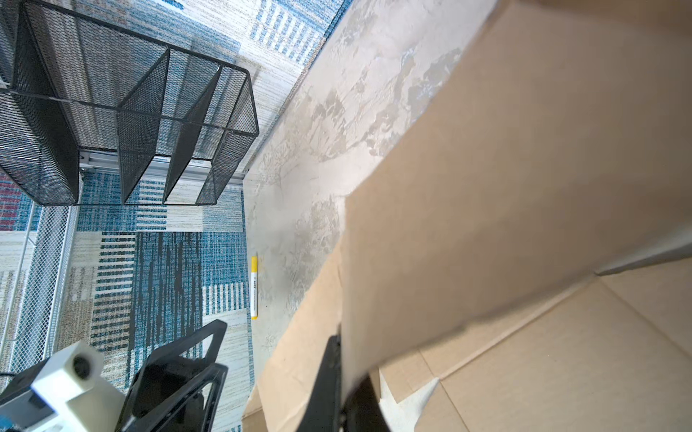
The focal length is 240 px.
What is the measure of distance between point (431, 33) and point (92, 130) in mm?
647

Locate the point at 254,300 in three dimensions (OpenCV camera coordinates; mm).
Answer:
(-217, 200, 603)

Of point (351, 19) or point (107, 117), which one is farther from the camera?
point (107, 117)

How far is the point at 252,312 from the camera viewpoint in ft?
1.97

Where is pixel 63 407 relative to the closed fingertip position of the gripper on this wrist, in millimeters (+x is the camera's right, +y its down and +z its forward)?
(-212, 87, 89)

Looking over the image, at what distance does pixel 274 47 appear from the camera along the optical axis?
1.396ft

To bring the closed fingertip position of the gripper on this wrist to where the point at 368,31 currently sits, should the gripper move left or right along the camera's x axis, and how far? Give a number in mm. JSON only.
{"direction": "right", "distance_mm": 35}

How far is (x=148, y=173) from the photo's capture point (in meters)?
0.66

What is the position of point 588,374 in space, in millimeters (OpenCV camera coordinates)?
(140, 85, 138)

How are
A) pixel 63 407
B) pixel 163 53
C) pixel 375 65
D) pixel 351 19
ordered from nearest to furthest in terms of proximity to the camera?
1. pixel 63 407
2. pixel 375 65
3. pixel 351 19
4. pixel 163 53

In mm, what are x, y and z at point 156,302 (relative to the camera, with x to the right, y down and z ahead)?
(-455, 204, 595)

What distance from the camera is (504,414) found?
0.560ft

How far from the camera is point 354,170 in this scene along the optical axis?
1.080 feet

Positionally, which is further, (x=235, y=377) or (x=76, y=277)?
(x=235, y=377)

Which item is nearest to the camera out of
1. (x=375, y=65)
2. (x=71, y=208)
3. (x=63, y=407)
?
(x=63, y=407)

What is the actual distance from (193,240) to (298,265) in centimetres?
41.2

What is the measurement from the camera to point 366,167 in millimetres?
311

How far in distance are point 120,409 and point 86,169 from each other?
61.1 cm

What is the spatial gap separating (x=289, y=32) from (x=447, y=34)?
11.23 inches

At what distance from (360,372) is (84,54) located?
56.9cm

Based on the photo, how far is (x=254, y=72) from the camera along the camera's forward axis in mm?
462

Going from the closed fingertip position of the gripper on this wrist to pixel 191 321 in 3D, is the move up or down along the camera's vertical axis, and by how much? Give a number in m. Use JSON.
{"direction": "down", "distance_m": 0.208}

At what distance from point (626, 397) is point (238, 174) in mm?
802

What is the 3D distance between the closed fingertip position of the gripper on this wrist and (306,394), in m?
0.05

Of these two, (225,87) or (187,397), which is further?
(225,87)

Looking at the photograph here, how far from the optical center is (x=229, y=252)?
0.73m

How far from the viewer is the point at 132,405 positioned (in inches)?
8.41
